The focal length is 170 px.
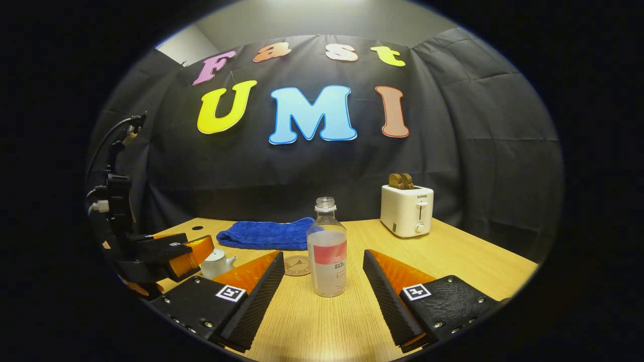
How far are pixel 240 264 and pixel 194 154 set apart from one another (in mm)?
634

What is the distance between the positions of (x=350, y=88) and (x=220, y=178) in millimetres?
741

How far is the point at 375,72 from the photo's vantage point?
0.58m

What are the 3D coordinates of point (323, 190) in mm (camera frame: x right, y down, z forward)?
(3, 23, 623)

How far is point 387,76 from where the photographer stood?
0.58 m

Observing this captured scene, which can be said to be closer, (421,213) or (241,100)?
(421,213)

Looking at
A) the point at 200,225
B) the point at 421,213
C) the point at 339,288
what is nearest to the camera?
the point at 339,288

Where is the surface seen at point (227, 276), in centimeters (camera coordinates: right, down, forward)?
(-6.7, 7.3, 8.0)

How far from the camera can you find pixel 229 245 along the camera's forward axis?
0.39 metres

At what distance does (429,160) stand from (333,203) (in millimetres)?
630

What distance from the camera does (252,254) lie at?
1.189ft

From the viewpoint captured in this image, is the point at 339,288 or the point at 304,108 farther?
the point at 304,108

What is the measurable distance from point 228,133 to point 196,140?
0.633 feet

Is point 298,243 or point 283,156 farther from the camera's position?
point 283,156

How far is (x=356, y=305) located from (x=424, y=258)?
208 millimetres

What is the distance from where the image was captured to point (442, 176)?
0.60 m

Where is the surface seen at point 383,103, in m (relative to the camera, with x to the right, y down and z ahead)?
(0.271, -0.417, 0.593)

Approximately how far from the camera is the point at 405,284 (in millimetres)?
75

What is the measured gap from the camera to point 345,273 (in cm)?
21.2

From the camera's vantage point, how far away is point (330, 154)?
1.998 feet

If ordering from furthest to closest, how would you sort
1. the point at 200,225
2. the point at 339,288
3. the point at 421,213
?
the point at 200,225 → the point at 421,213 → the point at 339,288

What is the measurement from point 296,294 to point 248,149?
0.61 meters

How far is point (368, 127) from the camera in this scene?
0.60m
